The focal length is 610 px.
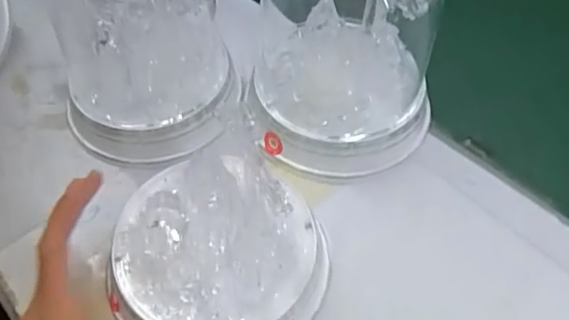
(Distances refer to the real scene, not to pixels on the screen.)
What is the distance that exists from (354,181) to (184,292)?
165 millimetres

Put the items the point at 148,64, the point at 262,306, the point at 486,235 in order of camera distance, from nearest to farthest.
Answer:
1. the point at 262,306
2. the point at 486,235
3. the point at 148,64

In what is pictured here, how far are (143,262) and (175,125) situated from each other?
0.382ft

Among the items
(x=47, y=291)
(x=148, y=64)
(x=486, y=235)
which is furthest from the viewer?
(x=148, y=64)

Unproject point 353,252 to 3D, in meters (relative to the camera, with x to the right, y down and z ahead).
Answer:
(0.049, 0.066, 0.451)

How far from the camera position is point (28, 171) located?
1.714ft

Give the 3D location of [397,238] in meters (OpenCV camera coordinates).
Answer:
(0.081, 0.057, 0.458)

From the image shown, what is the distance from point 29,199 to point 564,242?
44.1 centimetres

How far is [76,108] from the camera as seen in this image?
488mm

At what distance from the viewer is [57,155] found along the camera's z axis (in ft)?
1.692

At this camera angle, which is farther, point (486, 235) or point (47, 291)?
point (486, 235)

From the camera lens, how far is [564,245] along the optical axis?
0.450 meters

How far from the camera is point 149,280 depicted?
0.402 m

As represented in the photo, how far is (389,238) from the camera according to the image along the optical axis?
45.8 cm

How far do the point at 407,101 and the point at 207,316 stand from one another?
22.4 centimetres

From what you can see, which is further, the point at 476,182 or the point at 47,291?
the point at 476,182

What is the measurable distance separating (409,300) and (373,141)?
117 mm

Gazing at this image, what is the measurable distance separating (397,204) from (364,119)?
0.069 metres

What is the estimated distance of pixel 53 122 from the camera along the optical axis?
1.720 feet

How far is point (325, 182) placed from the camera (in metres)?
0.483

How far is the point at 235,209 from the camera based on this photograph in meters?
0.424

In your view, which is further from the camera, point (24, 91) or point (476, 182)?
point (24, 91)

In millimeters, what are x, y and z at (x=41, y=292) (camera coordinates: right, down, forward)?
(-139, 76, 342)
